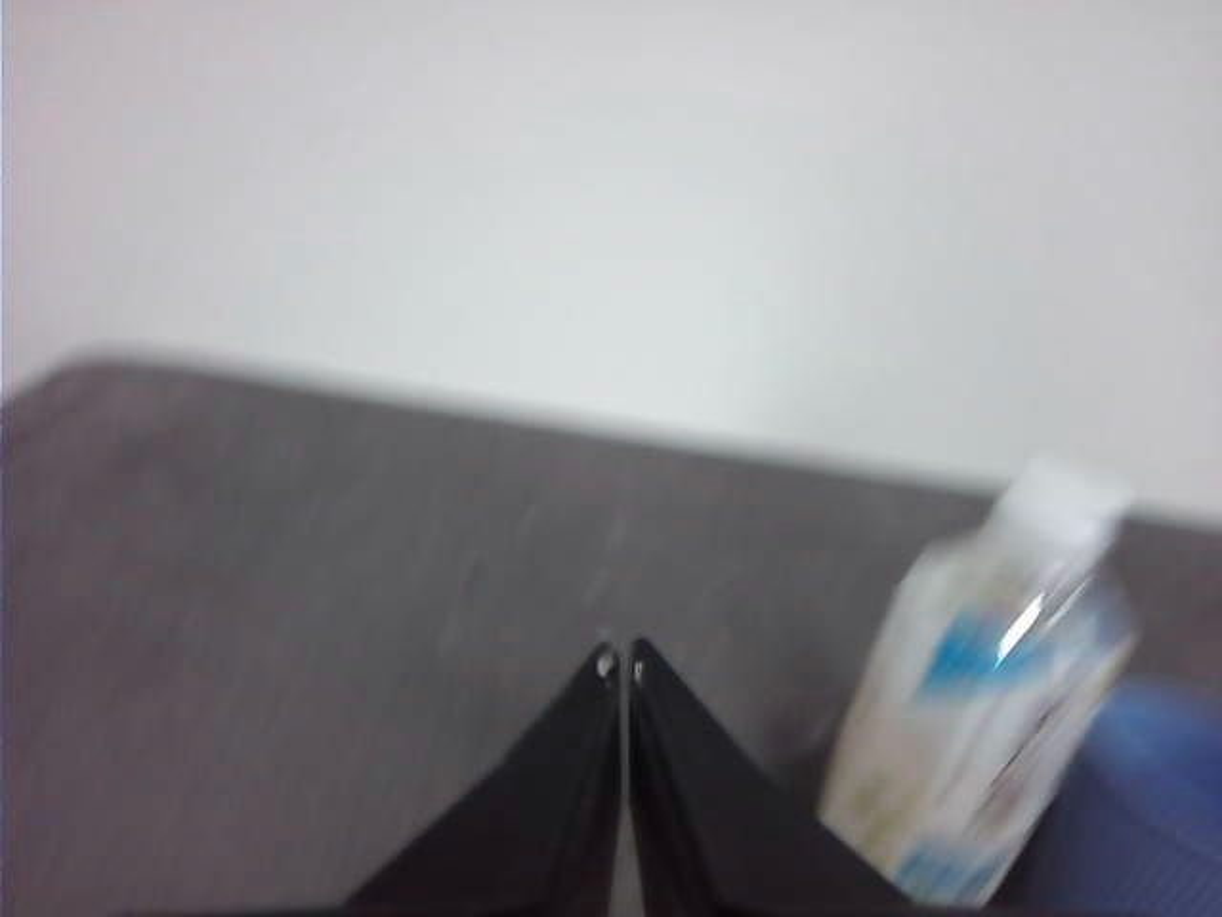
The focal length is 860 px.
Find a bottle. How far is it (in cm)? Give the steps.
Location: (1007, 635)
Edges: (884, 621), (1085, 730)
Apparent span = √((1085 − 884)² + (730 − 621)²) = 229 px
Actual span ≈ 6.4 cm
Depth = focal length × actual span / apparent span = 860 × 6.4 / 229 = 24.0 cm
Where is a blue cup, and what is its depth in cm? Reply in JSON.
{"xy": [1131, 835], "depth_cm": 29.3}
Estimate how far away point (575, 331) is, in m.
0.751
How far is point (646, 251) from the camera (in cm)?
72.4
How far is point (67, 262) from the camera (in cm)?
70.1
